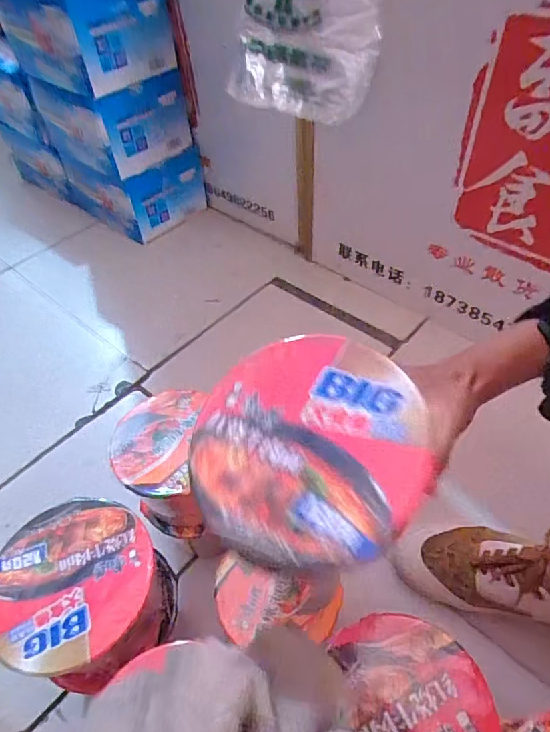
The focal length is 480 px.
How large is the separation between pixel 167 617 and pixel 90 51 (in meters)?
0.901

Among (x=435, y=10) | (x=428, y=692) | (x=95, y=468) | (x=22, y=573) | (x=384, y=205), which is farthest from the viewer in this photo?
(x=384, y=205)

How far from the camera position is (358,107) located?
71.5cm

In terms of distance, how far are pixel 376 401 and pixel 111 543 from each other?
0.301m

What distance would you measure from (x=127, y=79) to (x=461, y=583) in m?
1.006

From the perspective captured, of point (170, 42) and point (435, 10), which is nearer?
point (435, 10)

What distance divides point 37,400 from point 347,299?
0.618 metres

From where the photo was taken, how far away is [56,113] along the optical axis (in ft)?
3.263

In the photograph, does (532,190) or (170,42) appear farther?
(170,42)

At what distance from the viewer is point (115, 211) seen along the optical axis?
1098 millimetres

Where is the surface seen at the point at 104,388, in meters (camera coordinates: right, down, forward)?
(-0.298, 0.039, 0.845)

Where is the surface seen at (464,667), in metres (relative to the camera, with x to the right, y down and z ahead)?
(0.145, 0.231, 0.369)

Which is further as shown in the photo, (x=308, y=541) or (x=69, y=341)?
(x=69, y=341)

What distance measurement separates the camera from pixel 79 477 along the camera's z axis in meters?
0.729

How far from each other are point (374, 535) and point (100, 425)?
636mm

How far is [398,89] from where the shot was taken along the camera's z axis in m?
0.699

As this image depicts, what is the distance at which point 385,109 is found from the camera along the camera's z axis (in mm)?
723

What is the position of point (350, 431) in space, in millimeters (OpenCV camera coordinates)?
(44, 38, 281)

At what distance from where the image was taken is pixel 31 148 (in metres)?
1.196

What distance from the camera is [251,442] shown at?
296mm

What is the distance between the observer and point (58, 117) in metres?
0.997

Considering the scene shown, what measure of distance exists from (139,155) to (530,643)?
105.5 cm

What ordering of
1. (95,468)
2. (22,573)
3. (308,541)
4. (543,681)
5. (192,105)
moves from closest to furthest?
(308,541), (22,573), (543,681), (95,468), (192,105)
